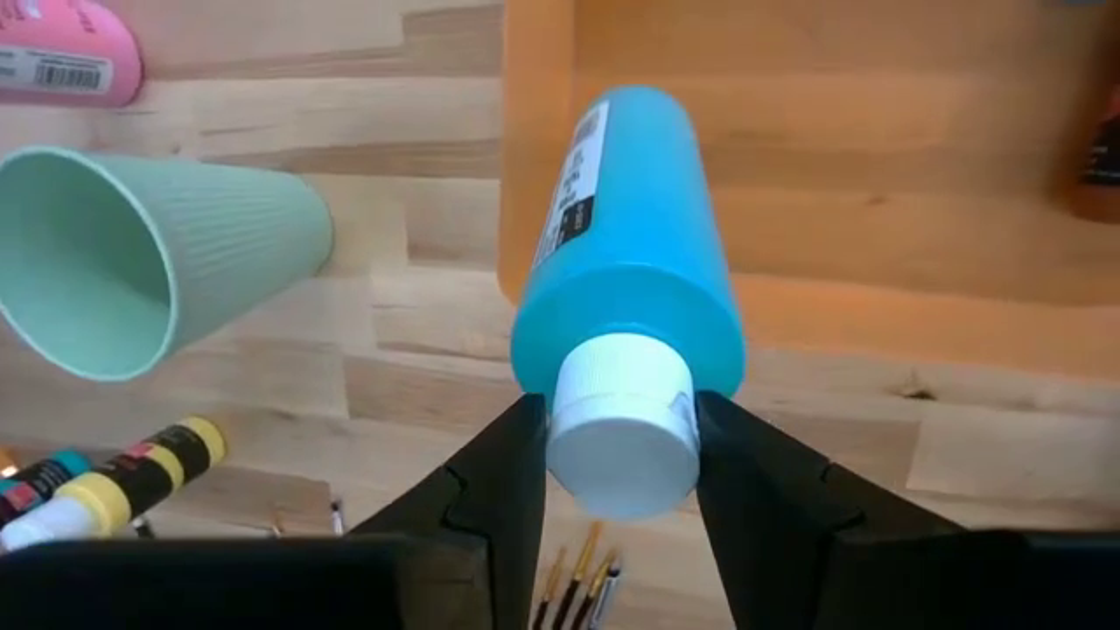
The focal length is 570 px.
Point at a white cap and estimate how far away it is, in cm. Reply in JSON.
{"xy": [623, 443], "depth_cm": 9.4}
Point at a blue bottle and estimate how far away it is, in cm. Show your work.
Location: (627, 340)
Edge pixels: (513, 331), (728, 278)
Size in pixels = √((728 − 513)² + (331 − 278)²) = 221 px
True size ≈ 4.4 cm
Distance = focal length × true size ÷ size in pixels = 570 × 4.4 ÷ 221 = 11.3 cm
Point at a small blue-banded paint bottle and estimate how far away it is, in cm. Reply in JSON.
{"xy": [32, 483], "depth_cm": 34.7}
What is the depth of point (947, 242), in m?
0.229
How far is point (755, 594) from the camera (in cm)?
7.5
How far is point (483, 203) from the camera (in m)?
0.266
